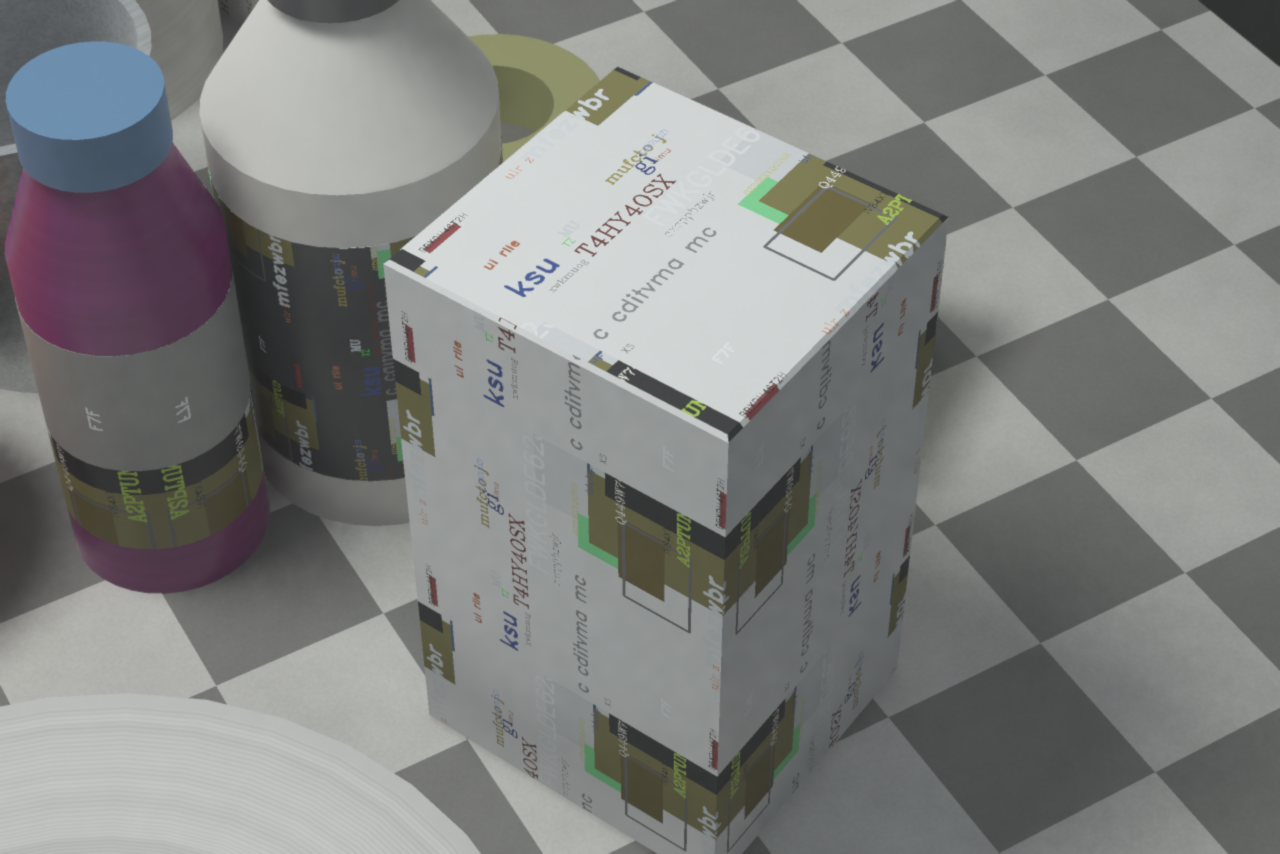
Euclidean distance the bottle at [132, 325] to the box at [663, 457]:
13.1cm.
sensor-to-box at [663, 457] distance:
42.3cm.
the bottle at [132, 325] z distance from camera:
49.8cm.
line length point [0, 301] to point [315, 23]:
12.5cm.
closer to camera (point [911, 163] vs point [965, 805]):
Point [965, 805].
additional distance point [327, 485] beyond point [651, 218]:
11.6cm.
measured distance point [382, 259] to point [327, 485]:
7.1cm.
